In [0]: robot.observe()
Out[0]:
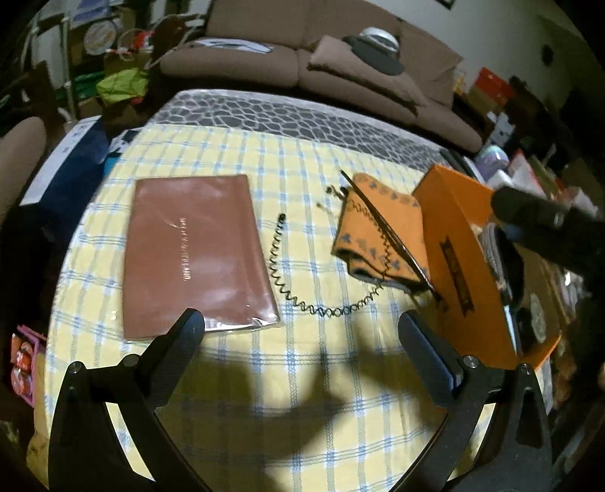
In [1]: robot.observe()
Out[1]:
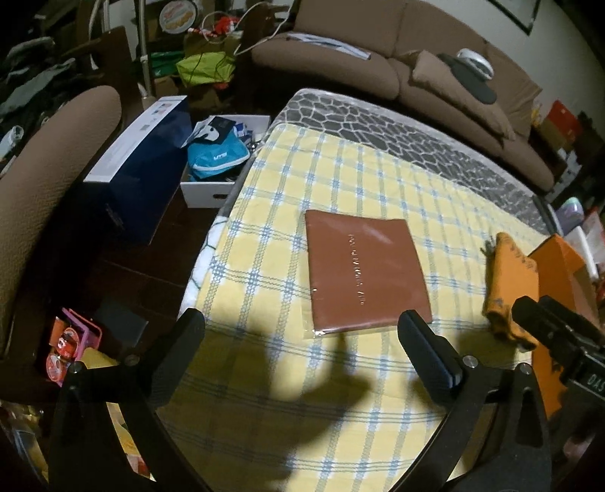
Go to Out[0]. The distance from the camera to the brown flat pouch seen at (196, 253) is 19.9 cm.
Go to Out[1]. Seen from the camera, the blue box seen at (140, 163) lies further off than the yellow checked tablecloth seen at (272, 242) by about 26.1 cm.
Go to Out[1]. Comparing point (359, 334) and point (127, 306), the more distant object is point (127, 306).
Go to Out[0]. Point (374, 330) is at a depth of 21.0 cm.
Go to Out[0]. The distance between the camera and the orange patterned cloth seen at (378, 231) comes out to 25.5 cm.
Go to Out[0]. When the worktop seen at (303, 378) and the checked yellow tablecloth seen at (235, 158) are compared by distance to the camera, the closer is the worktop.
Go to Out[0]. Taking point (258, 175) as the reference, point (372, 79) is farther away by 48.2 cm.
